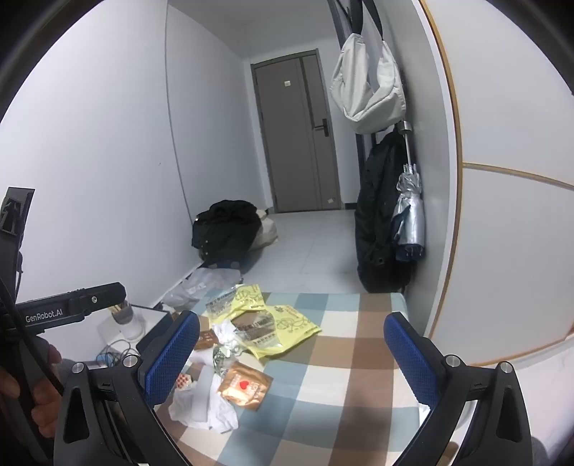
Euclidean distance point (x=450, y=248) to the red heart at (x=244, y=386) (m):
0.41
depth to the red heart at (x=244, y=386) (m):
0.25
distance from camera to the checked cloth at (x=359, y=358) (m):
0.28
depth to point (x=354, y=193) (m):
2.42
